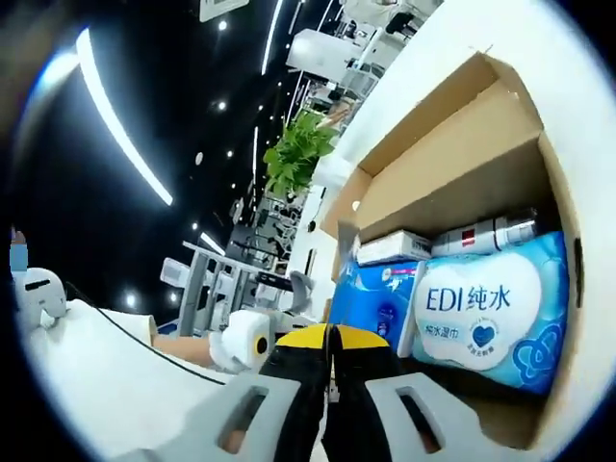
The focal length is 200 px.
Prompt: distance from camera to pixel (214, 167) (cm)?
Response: 325.6 centimeters.

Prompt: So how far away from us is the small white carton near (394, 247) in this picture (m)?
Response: 0.210 meters.

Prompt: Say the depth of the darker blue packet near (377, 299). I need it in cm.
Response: 21.4 centimeters.

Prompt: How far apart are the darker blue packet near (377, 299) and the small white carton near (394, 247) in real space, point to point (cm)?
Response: 6.1 centimeters.

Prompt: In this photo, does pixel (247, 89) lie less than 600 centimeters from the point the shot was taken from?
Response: Yes.

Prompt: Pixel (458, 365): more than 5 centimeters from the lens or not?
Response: Yes.

